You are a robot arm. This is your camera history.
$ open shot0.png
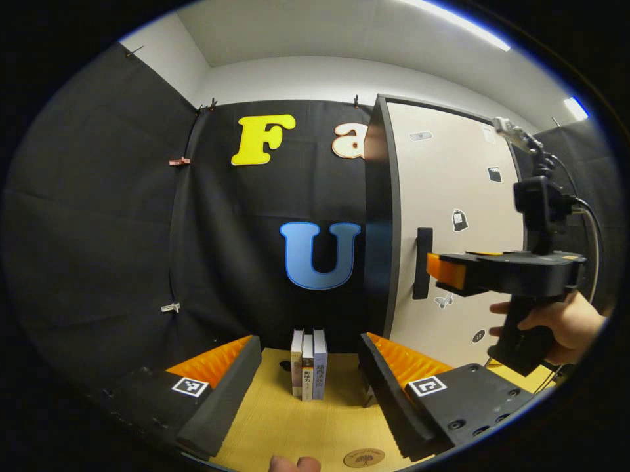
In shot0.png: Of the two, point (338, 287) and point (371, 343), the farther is point (338, 287).
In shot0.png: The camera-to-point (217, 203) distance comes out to 82.8 cm.
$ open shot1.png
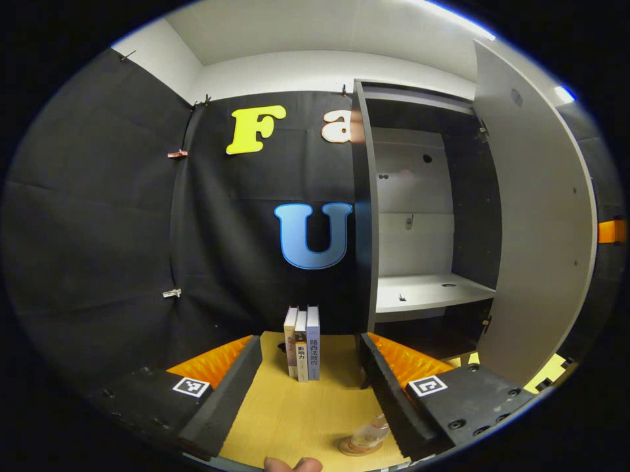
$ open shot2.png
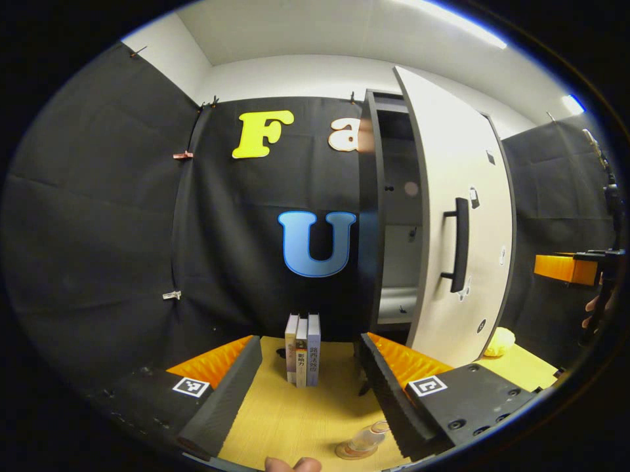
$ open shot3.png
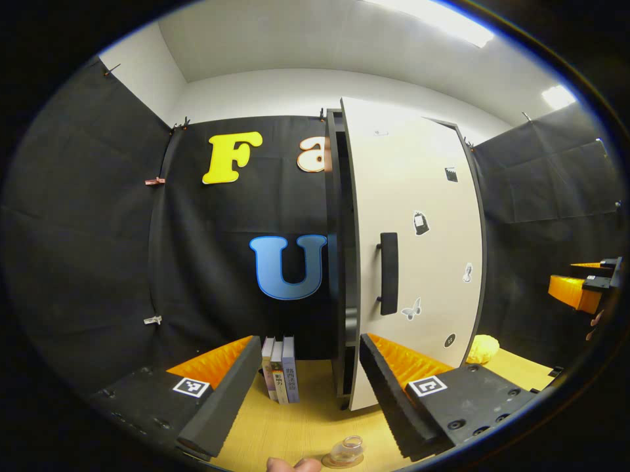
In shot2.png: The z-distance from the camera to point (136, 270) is 56.7 cm.
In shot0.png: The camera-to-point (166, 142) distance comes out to 65.7 cm.
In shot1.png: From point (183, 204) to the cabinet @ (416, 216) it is 97.6 cm.
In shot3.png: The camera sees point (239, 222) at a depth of 88.2 cm.
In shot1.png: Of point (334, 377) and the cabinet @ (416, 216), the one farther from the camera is the cabinet @ (416, 216).
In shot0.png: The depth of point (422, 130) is 38.0 cm.
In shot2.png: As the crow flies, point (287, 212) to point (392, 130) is 56.9 cm.
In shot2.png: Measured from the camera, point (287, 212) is 89.2 cm away.
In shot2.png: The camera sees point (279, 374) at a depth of 58.3 cm.
